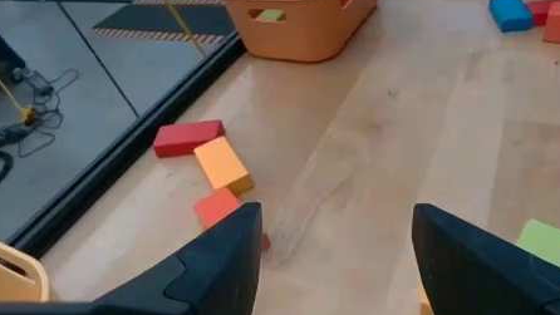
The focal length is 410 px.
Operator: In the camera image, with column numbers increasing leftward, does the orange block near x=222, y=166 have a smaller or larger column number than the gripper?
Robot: Larger.
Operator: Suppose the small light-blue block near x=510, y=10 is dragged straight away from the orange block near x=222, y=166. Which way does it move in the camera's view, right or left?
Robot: Right.
